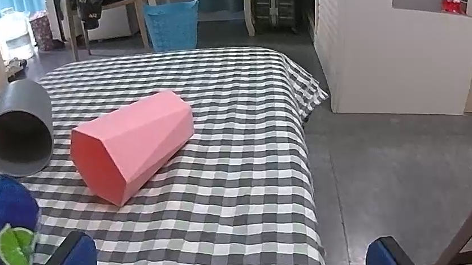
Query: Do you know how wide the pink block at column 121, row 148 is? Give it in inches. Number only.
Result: 2.3
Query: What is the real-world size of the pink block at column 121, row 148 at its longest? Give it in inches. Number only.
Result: 4.2
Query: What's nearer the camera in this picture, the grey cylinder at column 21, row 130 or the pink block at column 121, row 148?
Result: pink block
